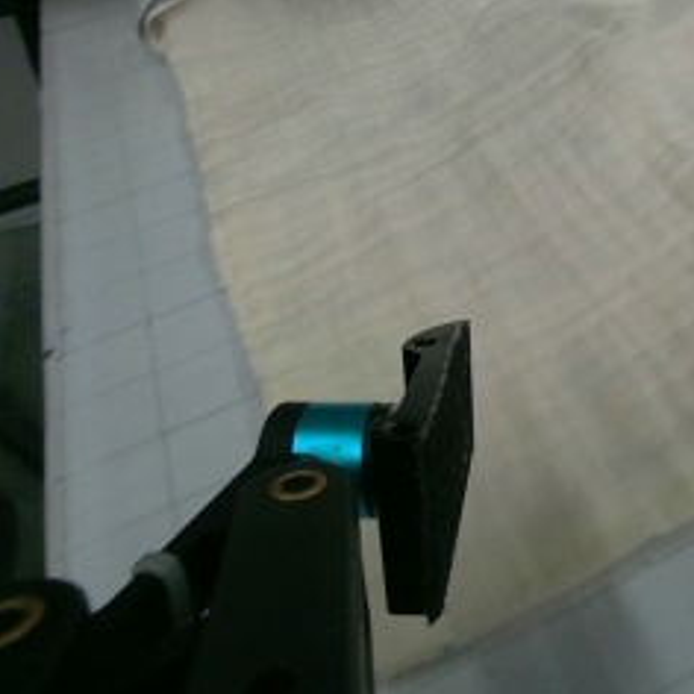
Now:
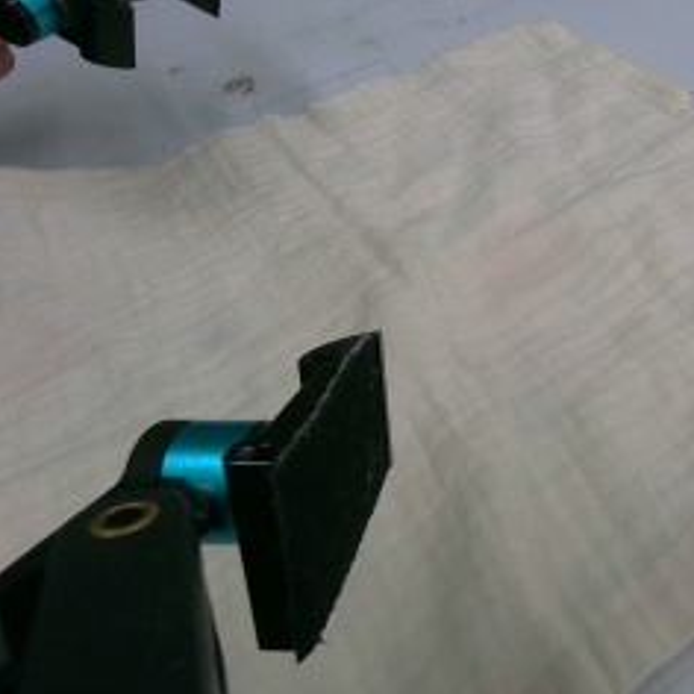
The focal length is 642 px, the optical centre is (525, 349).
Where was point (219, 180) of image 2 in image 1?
out of view
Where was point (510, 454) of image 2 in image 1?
out of view
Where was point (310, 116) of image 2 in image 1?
out of view
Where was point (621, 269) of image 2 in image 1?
out of view
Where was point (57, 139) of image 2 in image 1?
out of view
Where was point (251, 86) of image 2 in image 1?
out of view
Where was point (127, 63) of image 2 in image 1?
out of view
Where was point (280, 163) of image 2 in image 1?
out of view
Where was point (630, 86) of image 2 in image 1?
out of view
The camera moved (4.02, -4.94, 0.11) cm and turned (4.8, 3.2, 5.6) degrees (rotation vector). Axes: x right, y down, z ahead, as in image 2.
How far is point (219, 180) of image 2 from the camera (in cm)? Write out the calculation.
Same point in image 1: out of view, so can't triangulate
Depth by eye ≈ 28.0 cm
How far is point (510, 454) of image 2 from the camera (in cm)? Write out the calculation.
Same point in image 1: out of view, so can't triangulate
Depth by eye ≈ 17.6 cm
